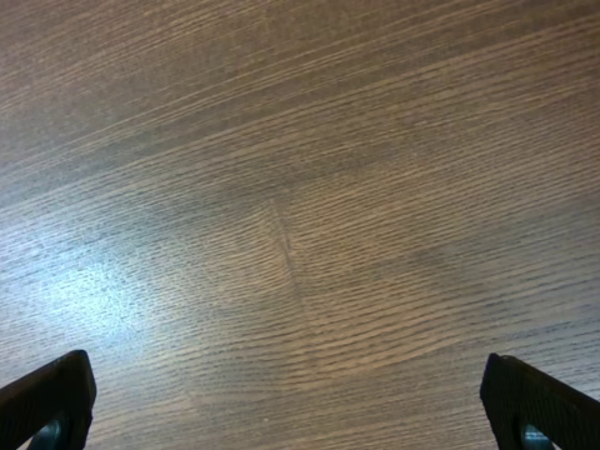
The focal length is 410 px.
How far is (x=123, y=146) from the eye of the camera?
235 mm

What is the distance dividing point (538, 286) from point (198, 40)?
223 mm

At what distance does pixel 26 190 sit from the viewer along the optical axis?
244 mm

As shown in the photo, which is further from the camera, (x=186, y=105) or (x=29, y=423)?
(x=186, y=105)

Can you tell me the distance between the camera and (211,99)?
0.744 feet

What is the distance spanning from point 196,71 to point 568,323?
23.4cm

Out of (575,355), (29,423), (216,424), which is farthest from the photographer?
(216,424)

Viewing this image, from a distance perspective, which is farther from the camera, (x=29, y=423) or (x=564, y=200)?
(x=564, y=200)

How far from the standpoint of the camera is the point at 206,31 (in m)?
0.228

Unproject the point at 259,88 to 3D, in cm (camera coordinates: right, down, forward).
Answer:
(-2.2, -7.5, 22.3)

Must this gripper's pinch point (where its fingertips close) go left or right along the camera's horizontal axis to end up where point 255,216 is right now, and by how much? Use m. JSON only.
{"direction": "left", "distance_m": 0.023}

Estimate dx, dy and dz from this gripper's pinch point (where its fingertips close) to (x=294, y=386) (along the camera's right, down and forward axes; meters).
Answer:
(-0.002, 0.052, 0.122)

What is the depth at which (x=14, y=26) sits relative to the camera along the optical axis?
247 mm

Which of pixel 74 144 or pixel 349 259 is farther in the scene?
pixel 74 144

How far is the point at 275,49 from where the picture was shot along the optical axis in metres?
0.221

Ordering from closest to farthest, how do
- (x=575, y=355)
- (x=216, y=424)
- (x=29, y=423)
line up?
(x=29, y=423) → (x=575, y=355) → (x=216, y=424)

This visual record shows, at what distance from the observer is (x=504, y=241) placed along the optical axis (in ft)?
0.662

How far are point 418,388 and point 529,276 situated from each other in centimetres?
7.9

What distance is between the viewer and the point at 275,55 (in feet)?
0.726

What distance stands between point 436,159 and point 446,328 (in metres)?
0.086

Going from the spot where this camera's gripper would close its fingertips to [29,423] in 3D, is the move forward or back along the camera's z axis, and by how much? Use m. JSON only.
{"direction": "back", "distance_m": 0.024}

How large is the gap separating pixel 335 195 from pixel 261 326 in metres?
0.081

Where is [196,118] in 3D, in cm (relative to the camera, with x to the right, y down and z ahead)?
(-5.8, -6.0, 22.8)

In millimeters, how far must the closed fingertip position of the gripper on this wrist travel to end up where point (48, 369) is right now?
52

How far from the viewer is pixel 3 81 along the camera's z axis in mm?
248

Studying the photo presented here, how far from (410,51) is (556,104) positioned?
0.251 ft

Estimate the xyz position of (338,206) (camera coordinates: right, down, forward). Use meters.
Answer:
(0.020, -0.010, 0.215)
